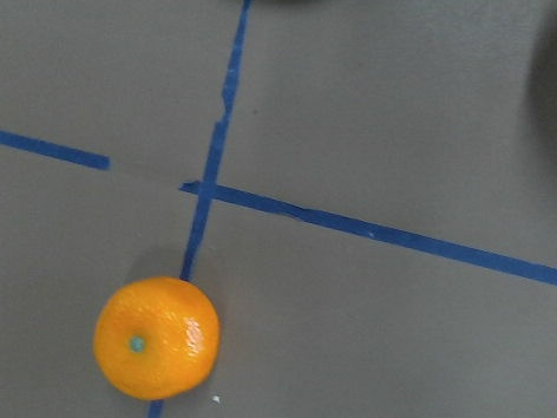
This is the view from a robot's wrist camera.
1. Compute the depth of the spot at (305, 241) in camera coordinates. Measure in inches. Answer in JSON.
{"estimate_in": 14.1}
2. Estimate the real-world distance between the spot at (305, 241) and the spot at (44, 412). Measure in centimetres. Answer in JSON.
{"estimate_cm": 22.8}
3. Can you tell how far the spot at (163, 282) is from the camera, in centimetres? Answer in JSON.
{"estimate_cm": 34.3}
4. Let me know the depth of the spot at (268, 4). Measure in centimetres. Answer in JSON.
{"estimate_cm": 36.8}
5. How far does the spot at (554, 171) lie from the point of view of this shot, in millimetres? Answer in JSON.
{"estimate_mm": 324}
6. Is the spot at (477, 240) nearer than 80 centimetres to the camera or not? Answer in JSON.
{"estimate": true}
